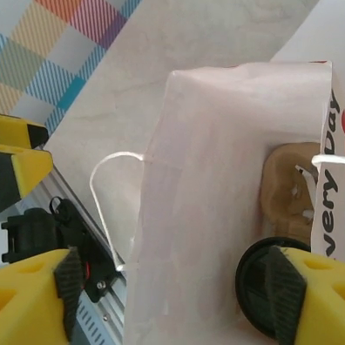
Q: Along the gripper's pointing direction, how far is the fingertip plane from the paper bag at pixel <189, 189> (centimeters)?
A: Moving straight along its axis, the tool tip reaches the level of the paper bag at pixel <189, 189> after 18 centimetres.
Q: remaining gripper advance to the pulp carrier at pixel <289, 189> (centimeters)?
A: For the fingertips to be even with the pulp carrier at pixel <289, 189>, the arm must advance 29 centimetres.
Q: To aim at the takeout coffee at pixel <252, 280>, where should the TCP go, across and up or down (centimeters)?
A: Aiming the tool tip at the takeout coffee at pixel <252, 280> without moving forward requires 8 centimetres right and 19 centimetres down.
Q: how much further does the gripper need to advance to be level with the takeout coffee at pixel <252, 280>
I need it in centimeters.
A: Looking down the gripper's axis, the fingertips are behind the takeout coffee at pixel <252, 280> by 16 centimetres.
